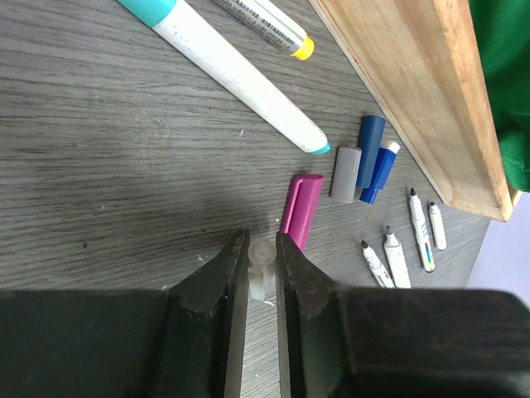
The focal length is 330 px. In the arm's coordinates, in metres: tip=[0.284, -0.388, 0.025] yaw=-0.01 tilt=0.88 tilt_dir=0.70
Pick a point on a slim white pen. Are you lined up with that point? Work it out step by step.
Slim white pen: at (392, 246)
Where the gripper would land, going straight down: (250, 232)
Offset right in the image ≈ 0.134 m
Offset up in the image ≈ -0.052 m
Image right, in the arm's axes = (cos(yaw), sin(yaw)) = (cos(-0.01), sin(-0.01)) = (1.000, -0.010)
Image up, in the arm's axes = (-sin(yaw), cos(yaw)) = (0.010, 1.000)
Move = offset right * image right + offset up * image up = 0.134 * (1.000, -0.010) + (-0.052) * (0.010, 1.000) = (0.133, -0.053) m
Goal = tip + move = (0.284, -0.388) + (0.133, -0.053) = (0.417, -0.441) m
Distance to move = sqrt(0.133^2 + (-0.053)^2) = 0.143 m
Lined up (within 0.02 m)? 0.143 >= 0.02, so no
